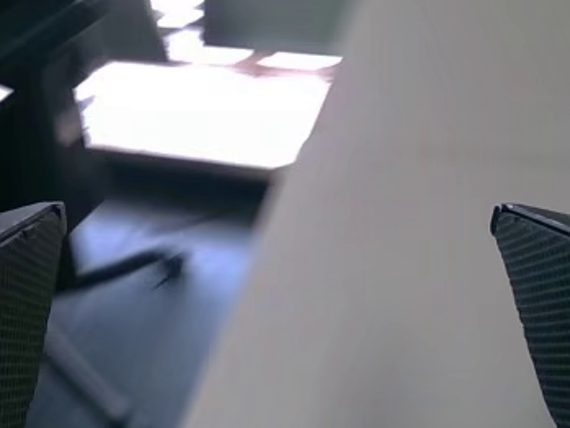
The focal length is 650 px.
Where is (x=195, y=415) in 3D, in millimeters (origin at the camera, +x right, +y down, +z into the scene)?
(-35, 77, 248)

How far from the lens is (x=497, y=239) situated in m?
0.111

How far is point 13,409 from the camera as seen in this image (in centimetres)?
7.8

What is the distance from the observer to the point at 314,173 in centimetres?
36.1

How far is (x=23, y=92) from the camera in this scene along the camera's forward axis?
0.773 metres

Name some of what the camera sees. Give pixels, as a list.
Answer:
- dark chair (15,59)

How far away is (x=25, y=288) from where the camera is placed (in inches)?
3.23

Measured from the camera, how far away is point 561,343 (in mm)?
92

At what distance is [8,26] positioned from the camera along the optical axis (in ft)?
2.527

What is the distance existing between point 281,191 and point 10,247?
0.279m

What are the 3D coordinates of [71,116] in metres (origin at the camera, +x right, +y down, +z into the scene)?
(-0.286, -0.130, 0.831)

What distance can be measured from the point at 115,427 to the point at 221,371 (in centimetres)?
87.9

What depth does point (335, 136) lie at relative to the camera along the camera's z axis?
1.272 ft
